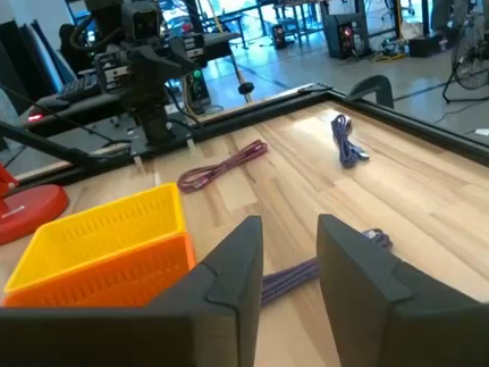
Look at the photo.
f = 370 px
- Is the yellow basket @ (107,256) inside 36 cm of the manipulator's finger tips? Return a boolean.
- True
